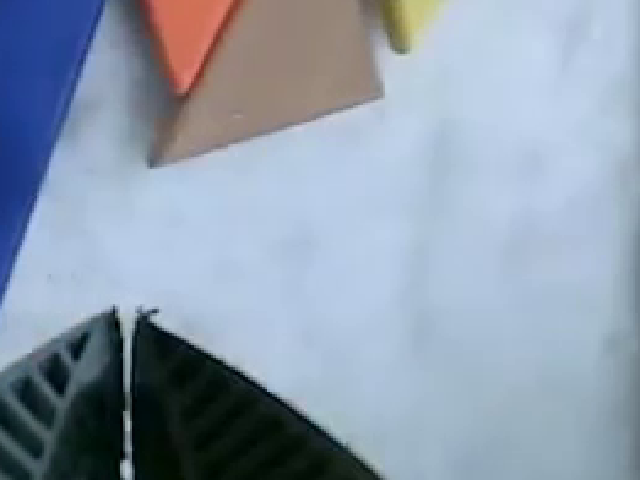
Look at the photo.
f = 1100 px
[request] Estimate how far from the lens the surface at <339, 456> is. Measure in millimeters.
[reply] The surface at <339, 456> sits about 106 millimeters away.
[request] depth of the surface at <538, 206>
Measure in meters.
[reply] About 0.17 meters from the camera.
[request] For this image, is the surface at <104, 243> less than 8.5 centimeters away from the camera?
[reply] no
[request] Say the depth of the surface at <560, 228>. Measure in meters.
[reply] It's roughly 0.17 meters from the lens.
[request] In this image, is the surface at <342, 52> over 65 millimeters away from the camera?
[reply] yes
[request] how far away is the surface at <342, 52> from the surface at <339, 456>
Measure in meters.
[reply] About 0.06 meters.
